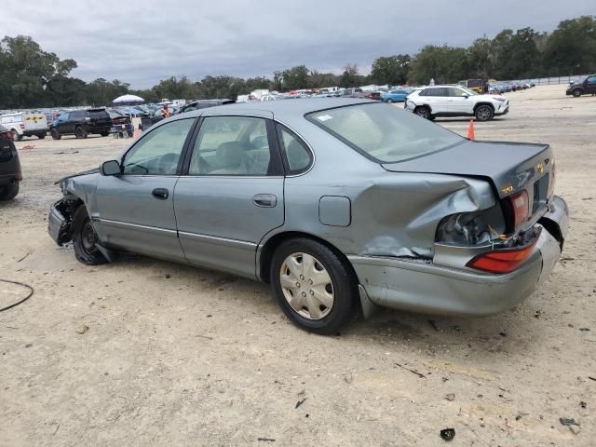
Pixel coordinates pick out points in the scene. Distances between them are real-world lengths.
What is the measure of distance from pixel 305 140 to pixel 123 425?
6.63ft

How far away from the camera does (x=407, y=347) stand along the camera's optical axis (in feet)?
10.8

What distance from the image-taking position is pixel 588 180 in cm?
793

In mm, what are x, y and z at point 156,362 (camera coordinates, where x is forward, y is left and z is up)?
(3316, 915, -903)

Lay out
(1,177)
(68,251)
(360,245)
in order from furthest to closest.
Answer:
(1,177), (68,251), (360,245)

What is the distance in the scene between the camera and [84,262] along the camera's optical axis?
5430 mm

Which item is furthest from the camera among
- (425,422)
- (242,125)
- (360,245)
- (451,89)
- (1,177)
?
(451,89)

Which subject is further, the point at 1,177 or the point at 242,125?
the point at 1,177

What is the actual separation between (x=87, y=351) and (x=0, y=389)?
557mm

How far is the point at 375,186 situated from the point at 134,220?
2.46m

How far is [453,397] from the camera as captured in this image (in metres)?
2.74

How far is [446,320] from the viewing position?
11.8 feet

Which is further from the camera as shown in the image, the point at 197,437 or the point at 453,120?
the point at 453,120

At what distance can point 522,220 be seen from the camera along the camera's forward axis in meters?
2.97

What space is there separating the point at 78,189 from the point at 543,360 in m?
4.39

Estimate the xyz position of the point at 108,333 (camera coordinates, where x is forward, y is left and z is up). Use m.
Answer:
(3.77, 1.40, -0.81)

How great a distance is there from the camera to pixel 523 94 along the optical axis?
57406 millimetres

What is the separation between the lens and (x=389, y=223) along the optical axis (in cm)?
297

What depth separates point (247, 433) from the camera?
8.45 feet

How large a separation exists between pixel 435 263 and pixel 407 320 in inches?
36.8

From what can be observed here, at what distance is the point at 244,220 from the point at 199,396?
1.25 metres

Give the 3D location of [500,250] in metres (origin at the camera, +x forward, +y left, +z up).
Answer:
(2.72, -1.08, -0.14)

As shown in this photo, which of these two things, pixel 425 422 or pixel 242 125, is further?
pixel 242 125
